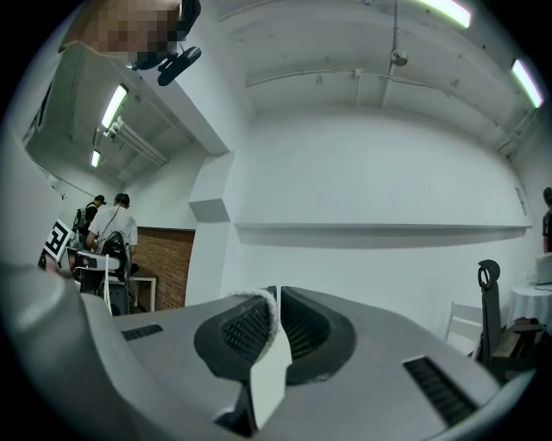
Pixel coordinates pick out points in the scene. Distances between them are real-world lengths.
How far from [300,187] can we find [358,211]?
0.477 meters

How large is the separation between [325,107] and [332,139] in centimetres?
69.2

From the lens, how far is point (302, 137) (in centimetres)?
120.7

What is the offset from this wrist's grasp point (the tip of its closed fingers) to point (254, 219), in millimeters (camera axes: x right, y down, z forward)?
(-188, -63, 937)

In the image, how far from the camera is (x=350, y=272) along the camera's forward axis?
0.873 m

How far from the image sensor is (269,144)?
1.290 meters

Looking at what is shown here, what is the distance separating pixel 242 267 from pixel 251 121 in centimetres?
179.3

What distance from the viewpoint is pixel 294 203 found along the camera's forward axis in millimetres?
996

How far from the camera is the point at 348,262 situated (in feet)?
2.954

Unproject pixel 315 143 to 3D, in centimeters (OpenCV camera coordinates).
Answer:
(35.3, -75.3, 114.0)

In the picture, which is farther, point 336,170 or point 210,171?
point 210,171

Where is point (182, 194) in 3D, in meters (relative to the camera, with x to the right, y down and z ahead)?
(-1.263, -0.345, 1.465)

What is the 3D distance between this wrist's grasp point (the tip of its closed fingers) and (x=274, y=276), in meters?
0.989

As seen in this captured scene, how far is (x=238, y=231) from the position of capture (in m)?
1.141

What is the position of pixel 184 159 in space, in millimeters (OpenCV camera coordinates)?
(-1596, -1025, 1796)

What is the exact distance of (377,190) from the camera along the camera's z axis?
853 millimetres

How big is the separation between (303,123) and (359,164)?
820 mm

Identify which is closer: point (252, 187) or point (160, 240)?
point (252, 187)

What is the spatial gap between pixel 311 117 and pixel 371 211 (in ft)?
4.203

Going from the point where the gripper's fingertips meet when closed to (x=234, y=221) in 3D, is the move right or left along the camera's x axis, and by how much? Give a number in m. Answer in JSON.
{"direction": "left", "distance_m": 0.374}

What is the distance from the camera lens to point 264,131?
1399 mm

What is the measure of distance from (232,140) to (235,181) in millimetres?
455

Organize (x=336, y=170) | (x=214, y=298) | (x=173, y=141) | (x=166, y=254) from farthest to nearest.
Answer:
(x=173, y=141) → (x=166, y=254) → (x=336, y=170) → (x=214, y=298)

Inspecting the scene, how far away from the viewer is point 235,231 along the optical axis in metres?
1.090

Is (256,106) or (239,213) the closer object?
(239,213)

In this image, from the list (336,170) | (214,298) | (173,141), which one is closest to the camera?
(214,298)

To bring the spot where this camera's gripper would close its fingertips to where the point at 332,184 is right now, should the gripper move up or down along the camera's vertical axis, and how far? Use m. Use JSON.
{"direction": "up", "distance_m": 0.334}
